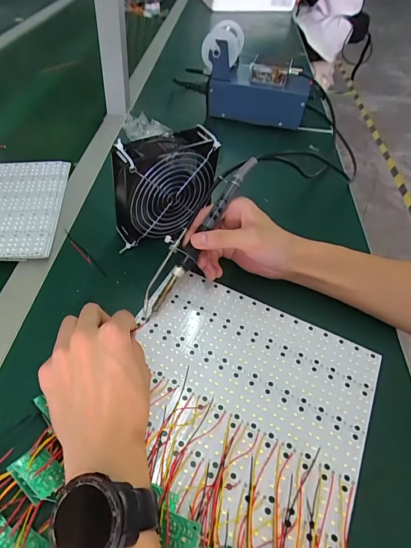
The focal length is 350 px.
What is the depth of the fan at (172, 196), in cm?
42.1
